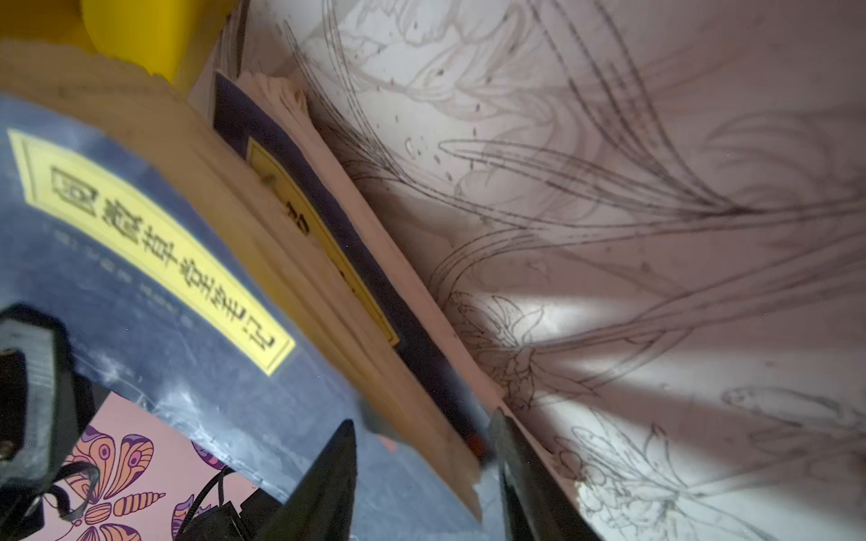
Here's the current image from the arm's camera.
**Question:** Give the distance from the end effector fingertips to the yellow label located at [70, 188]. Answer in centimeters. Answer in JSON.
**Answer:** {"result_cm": 12.1}

